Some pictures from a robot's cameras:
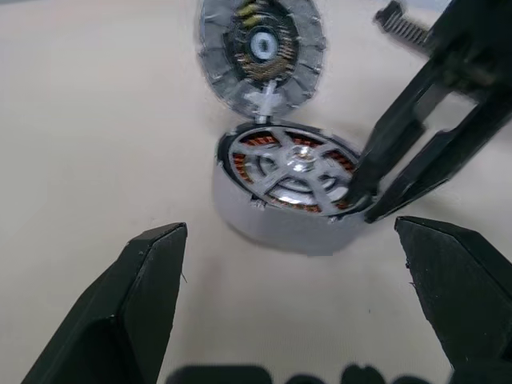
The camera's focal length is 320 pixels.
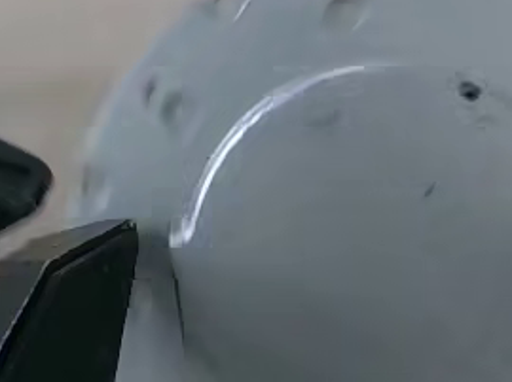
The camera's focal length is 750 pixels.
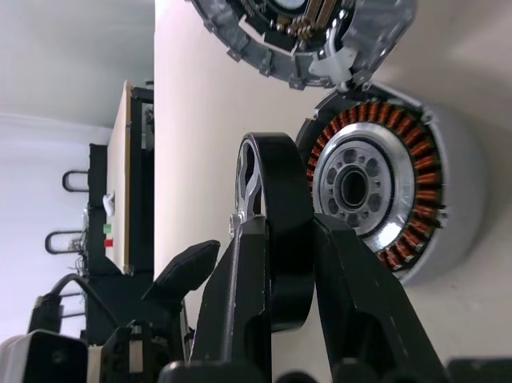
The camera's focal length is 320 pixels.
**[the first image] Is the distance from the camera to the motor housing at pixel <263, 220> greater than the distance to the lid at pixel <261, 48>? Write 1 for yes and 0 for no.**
0

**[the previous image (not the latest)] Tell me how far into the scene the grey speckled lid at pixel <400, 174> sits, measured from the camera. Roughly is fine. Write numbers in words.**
ninety-seven millimetres

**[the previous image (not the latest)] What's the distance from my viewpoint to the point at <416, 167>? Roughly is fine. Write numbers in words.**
ninety-seven millimetres

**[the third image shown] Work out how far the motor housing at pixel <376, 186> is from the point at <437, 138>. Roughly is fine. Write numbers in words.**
thirty-three millimetres

